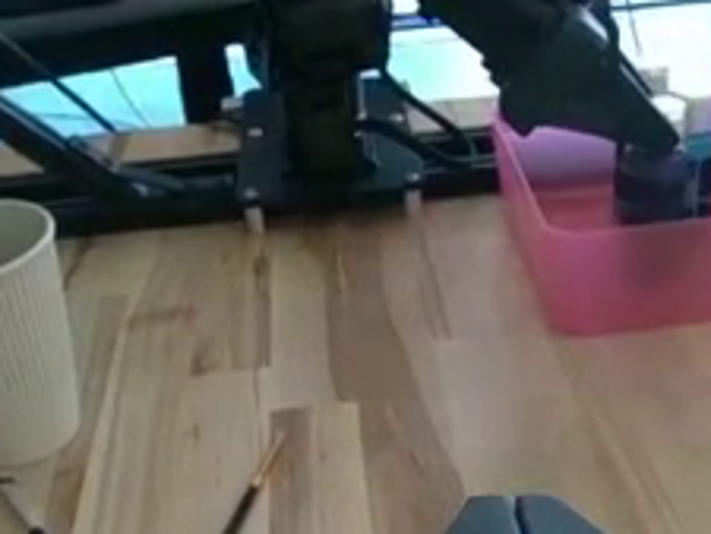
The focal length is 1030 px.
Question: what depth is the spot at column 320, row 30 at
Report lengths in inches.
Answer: 25.4 inches

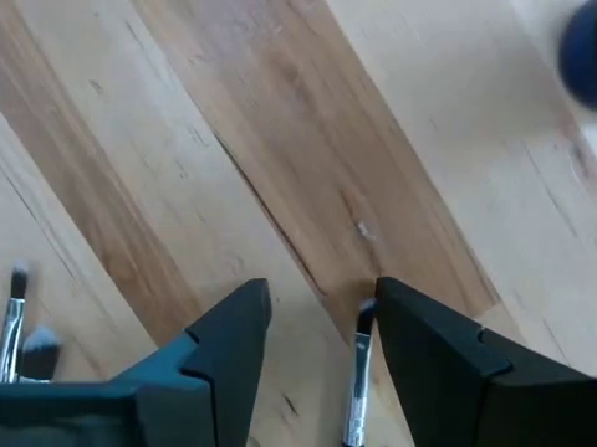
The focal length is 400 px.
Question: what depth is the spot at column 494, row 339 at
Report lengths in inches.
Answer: 2.7 inches

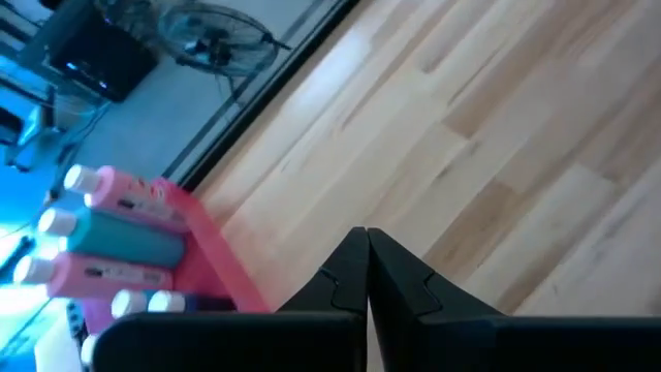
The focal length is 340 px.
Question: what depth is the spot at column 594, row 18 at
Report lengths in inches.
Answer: 13.1 inches

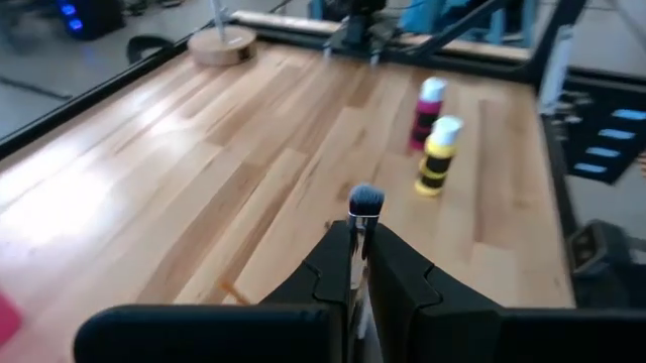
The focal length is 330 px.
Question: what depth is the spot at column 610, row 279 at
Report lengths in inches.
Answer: 11.2 inches

